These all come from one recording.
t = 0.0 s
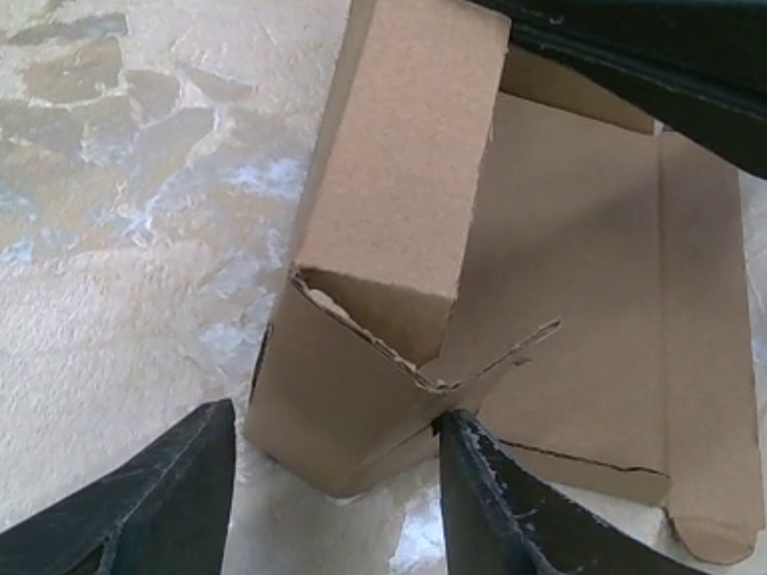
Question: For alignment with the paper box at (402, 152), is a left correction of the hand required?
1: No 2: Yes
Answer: 1

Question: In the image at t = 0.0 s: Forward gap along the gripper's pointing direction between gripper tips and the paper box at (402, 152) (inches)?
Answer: 0.5 inches

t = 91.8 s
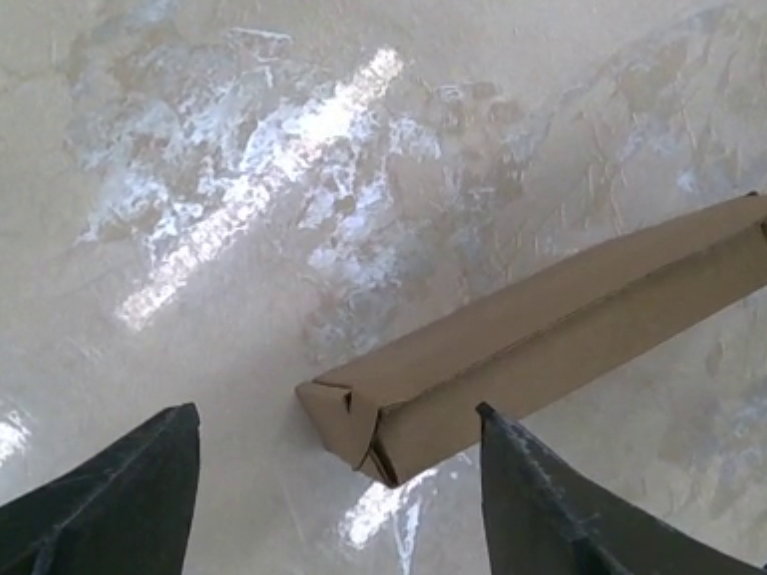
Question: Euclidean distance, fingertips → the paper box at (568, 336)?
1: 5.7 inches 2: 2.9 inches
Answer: 2

